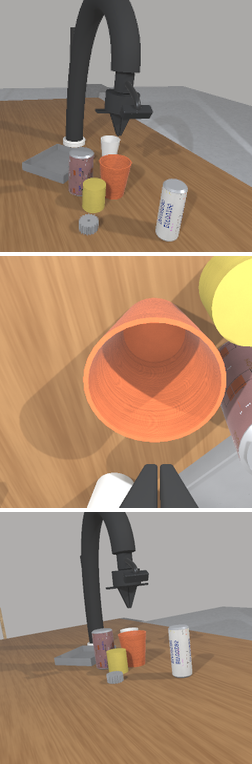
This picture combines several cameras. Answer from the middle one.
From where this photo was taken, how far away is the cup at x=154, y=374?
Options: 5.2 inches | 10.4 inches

10.4 inches

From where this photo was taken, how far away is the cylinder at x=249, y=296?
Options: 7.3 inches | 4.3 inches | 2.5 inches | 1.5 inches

7.3 inches

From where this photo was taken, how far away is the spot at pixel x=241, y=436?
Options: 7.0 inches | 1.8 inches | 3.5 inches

7.0 inches

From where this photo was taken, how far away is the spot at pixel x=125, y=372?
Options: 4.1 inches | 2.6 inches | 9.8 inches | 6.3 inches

9.8 inches

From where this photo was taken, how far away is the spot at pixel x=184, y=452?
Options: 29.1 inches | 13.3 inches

13.3 inches

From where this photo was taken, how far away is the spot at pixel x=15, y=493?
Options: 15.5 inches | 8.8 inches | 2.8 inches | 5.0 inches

15.5 inches

